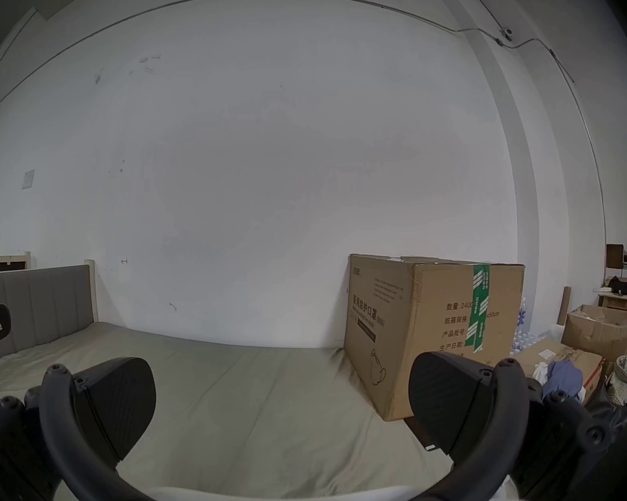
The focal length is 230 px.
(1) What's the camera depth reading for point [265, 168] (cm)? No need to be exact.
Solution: 111 centimetres
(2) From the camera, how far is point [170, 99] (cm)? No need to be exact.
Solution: 102 centimetres
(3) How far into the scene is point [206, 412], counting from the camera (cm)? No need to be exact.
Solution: 53 centimetres
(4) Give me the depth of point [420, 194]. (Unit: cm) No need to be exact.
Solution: 121 centimetres
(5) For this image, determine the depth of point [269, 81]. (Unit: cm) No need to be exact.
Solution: 110 centimetres
